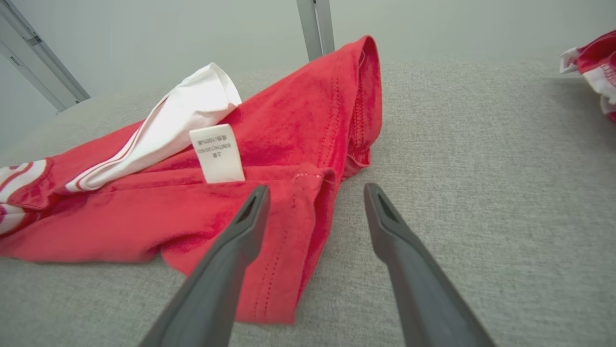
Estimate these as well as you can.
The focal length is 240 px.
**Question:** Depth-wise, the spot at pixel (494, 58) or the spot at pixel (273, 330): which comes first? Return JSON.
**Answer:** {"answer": "spot at pixel (273, 330)"}

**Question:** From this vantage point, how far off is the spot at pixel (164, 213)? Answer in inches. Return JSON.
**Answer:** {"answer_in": 5.7}

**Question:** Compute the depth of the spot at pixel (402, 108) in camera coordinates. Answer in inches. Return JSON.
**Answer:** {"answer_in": 8.2}

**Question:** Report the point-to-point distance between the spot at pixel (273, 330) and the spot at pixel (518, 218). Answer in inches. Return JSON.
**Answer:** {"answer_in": 5.5}

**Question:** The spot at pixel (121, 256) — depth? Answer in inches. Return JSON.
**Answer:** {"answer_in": 5.6}

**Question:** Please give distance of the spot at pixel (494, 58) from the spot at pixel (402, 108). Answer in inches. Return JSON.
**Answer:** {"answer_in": 6.0}

